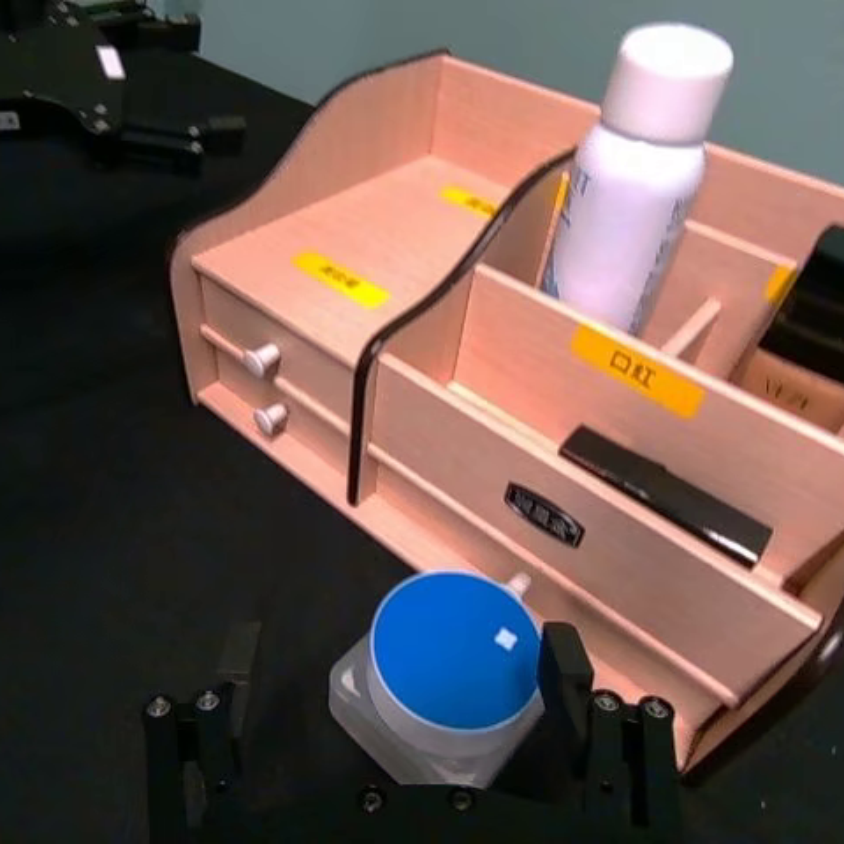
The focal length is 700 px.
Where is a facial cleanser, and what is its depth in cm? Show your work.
Pixel: (637, 176)
Edge pixels: (581, 147), (695, 193)
Apparent size = √((695 - 581)² + (193 - 147)²) = 123 px
Actual size ≈ 4.1 cm
Distance = focal length × actual size / apparent size = 700 × 4.1 / 123 = 23.3 cm
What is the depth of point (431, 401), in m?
0.245
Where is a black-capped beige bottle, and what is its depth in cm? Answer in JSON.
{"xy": [841, 317], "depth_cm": 22.2}
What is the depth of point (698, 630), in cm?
21.3
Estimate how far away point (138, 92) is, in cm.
65.5
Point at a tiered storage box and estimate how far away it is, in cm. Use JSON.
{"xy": [341, 231], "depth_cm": 33.2}
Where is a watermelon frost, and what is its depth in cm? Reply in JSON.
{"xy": [454, 653], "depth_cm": 21.3}
